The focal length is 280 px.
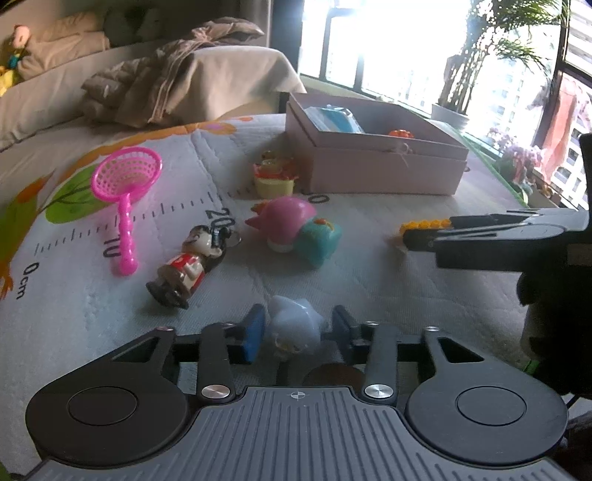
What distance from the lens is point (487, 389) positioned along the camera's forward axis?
0.05 m

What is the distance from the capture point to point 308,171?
0.913ft

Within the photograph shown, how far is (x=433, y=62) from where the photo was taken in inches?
72.80

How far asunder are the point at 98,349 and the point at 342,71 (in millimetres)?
3464

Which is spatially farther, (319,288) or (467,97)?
(467,97)

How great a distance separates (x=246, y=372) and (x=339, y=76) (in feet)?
11.47

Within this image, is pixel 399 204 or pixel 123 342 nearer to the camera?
pixel 123 342

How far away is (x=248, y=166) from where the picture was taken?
0.32m

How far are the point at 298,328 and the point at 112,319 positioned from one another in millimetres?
125

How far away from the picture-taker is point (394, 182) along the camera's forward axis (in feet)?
0.94

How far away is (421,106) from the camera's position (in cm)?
218.1

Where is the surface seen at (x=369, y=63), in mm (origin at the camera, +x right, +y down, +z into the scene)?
(782, -1928, 2418)

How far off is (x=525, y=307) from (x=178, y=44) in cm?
91.3

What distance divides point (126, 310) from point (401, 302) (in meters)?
0.19

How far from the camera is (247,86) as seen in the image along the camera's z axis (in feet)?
2.08

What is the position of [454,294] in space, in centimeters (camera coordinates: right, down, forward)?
(12.5, 4.0, 19.1)

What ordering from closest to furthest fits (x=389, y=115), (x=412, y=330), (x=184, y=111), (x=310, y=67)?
(x=412, y=330) < (x=389, y=115) < (x=184, y=111) < (x=310, y=67)

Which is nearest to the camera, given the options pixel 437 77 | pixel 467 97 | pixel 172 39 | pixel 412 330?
pixel 412 330

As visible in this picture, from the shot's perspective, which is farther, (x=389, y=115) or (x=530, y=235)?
(x=389, y=115)

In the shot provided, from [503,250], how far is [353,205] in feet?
0.55

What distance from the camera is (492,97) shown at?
153.1 cm

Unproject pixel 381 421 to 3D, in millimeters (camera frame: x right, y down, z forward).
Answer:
(18, 38, 49)

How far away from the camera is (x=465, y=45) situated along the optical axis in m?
1.24
